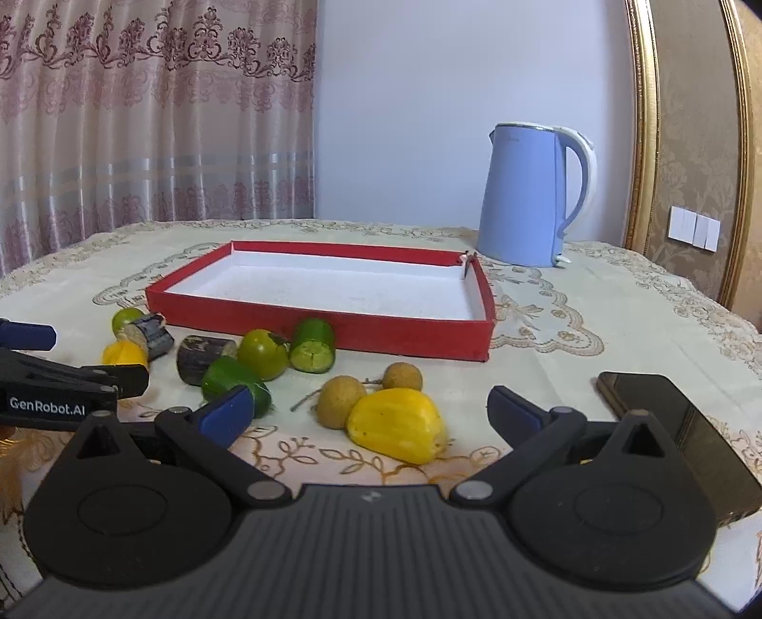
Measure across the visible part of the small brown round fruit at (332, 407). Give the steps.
Real size ≈ 3.3 cm
Edge pixels: (321, 424), (353, 377)
Size in pixels = √((353 - 321)² + (424 - 377)²) = 57 px
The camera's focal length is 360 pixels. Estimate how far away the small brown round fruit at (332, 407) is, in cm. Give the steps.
Depth = focal length · real size / size in pixels = 360 · 3.3 / 57 = 20.8 cm
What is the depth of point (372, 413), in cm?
17.1
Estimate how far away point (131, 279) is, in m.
0.414
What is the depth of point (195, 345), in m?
0.214
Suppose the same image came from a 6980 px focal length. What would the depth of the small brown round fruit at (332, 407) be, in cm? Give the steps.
Depth = focal length · real size / size in pixels = 6980 · 3.3 / 57 = 404.1 cm
